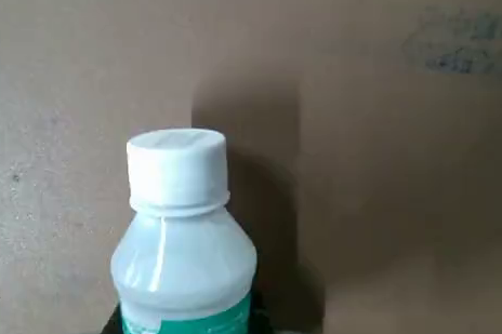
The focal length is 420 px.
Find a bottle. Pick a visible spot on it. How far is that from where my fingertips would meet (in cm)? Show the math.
Where the fingertips would meet: at (195, 308), depth ≈ 15.6 cm
Bottle: at (185, 257), depth ≈ 11.3 cm
Forward = object depth - fingertip depth = 11.3 - 15.6 = -4.3 cm
Right of the fingertips ≈ 0.0 cm
Down from the fingertips ≈ -2.9 cm
Total distance = √(forward² + right² + down²) = √((-4.3)² + 0.0² + (-2.9)²) = 5.2 cm
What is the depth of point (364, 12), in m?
0.128
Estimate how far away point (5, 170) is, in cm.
15.9
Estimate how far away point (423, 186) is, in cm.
14.1
